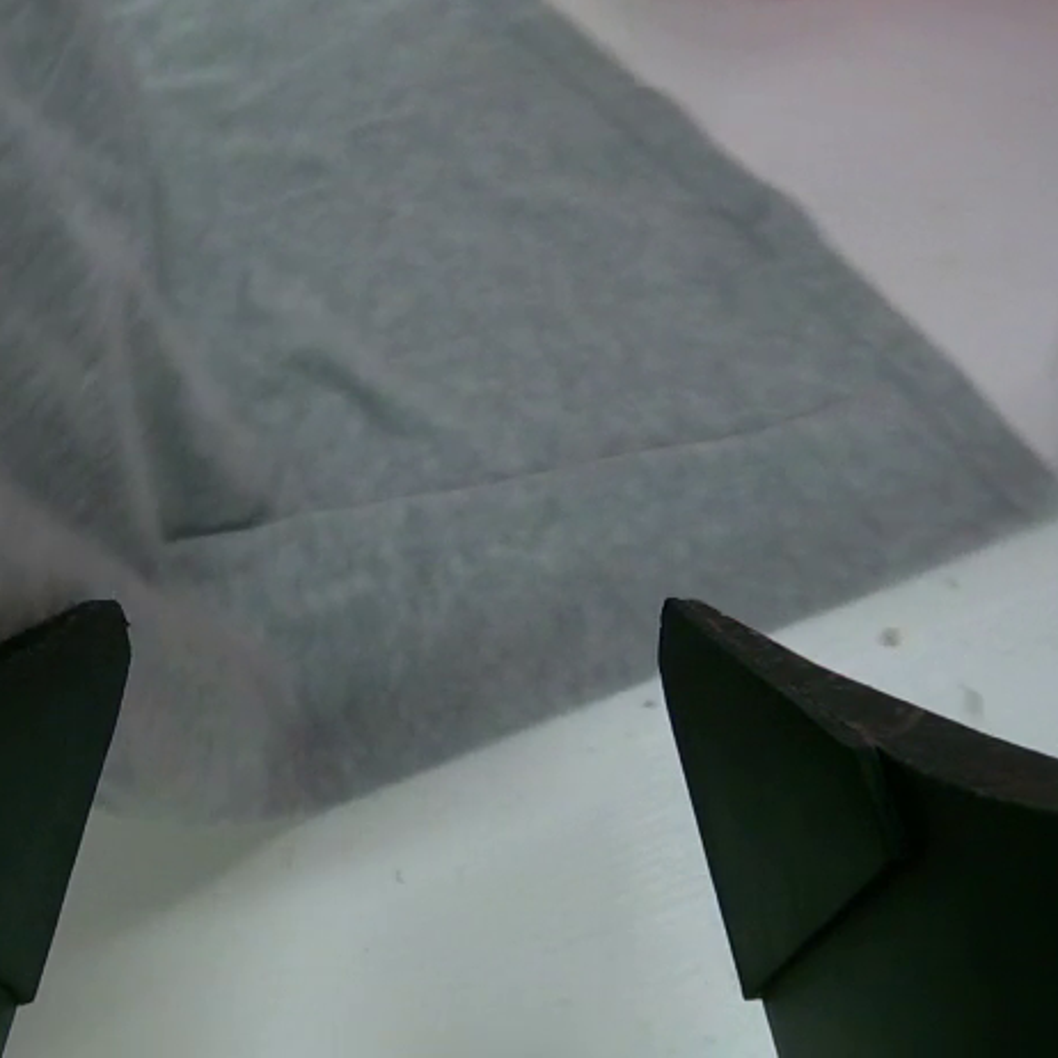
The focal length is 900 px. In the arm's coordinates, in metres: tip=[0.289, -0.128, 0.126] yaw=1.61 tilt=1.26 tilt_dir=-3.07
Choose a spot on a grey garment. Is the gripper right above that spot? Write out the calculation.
Grey garment: pixel (360, 337)
Spot straight below the gripper: (446, 720)
Gap right in the image: about -0.025 m
Gap up in the image: about 0.124 m
Image right, in the arm's axes = (cos(yaw), sin(yaw)) = (cos(1.61), sin(1.61)) = (-0.039, 0.999)
Image up, in the arm's axes = (-sin(yaw), cos(yaw)) = (-0.999, -0.039)
Move = gap right * image right + gap up * image up = -0.025 * (-0.039, 0.999) + 0.124 * (-0.999, -0.039) = (-0.123, -0.030) m
Target = tip + move = (0.289, -0.128) + (-0.123, -0.030) = (0.166, -0.158) m
Distance to move = sqrt((-0.123)^2 + (-0.030)^2) = 0.127 m
Lined up (within 0.02 m)? 0.127 >= 0.02, so no
